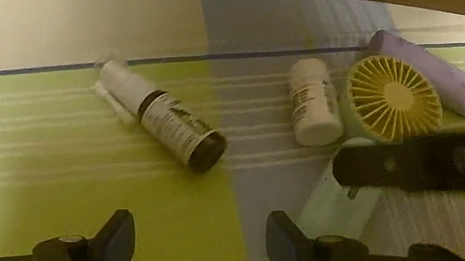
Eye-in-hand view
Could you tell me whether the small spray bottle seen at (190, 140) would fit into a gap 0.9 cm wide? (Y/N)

N.

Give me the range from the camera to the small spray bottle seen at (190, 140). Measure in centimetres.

The small spray bottle seen at (190, 140) sits about 22.0 cm away.

